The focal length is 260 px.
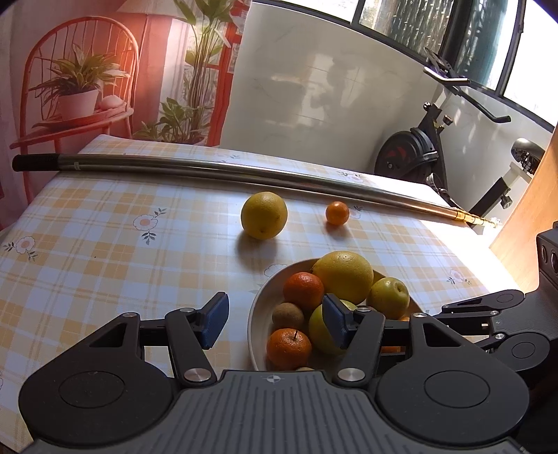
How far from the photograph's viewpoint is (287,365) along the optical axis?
18.3cm

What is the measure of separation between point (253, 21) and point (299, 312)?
140.5 cm

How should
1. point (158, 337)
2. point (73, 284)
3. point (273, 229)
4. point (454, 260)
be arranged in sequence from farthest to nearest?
point (454, 260), point (273, 229), point (73, 284), point (158, 337)

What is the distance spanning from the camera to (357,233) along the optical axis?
388 mm

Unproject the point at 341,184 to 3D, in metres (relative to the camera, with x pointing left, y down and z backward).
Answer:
(-0.120, -0.091, -0.449)

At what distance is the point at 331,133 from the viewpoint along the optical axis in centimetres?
150.3

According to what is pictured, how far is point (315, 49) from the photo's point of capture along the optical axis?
1144mm

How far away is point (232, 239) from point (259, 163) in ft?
0.78

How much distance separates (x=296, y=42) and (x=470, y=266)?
1.33 metres

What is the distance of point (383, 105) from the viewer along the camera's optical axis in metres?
1.40

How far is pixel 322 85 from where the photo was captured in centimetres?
129.2

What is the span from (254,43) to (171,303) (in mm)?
1361

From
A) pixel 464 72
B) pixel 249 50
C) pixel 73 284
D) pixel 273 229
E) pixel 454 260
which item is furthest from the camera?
pixel 464 72

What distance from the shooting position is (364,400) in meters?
0.05

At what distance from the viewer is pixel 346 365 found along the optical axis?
0.06m

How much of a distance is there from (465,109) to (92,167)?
1724 millimetres

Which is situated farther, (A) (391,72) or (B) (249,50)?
(A) (391,72)

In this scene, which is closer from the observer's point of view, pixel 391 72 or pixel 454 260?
pixel 454 260

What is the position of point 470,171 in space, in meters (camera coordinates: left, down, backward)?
(-1.078, -0.355, -1.102)

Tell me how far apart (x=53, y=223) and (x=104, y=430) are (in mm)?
329

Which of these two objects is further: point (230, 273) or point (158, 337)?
point (230, 273)

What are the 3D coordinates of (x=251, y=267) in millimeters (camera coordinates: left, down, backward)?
(24, 34, -284)

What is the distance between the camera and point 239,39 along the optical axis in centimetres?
91.5
